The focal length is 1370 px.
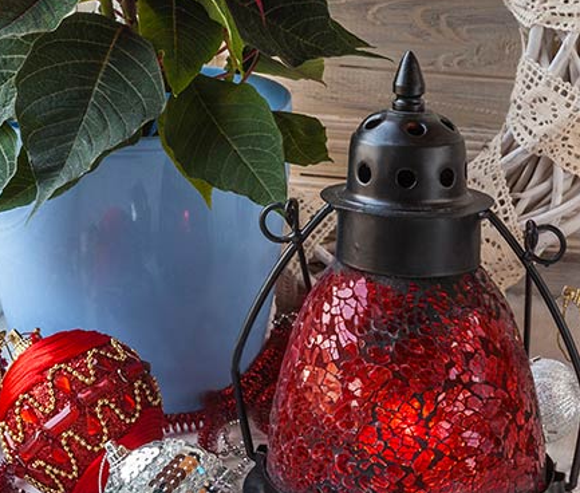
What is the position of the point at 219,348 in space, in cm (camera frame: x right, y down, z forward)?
(-5, 7, 96)

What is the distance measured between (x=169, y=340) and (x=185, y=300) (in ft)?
0.10

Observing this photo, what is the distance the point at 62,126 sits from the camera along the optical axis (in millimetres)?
768

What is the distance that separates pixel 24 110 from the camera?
0.76 meters

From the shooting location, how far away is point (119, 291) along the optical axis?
3.00 feet

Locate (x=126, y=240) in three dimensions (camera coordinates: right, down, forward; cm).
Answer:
(-11, 0, 90)

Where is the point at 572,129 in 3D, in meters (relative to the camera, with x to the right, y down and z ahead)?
(0.21, -0.09, 1.06)

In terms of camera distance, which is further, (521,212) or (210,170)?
(521,212)

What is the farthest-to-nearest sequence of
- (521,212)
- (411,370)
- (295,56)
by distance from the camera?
(521,212) > (295,56) > (411,370)

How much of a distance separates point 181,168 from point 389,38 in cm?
42

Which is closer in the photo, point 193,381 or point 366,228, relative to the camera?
point 366,228

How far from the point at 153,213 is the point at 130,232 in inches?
0.8

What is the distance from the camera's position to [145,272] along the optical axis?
35.9 inches

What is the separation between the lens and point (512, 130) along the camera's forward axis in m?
1.07

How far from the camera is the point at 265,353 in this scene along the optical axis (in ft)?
3.21

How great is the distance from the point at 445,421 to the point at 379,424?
34 millimetres

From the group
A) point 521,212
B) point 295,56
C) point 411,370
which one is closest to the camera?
point 411,370

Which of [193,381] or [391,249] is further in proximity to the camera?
[193,381]

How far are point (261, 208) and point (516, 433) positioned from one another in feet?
0.90

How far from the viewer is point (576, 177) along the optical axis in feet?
3.59

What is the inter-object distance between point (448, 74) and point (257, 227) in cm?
33

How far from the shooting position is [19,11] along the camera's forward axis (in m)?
0.79

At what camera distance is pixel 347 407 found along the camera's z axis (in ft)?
2.42
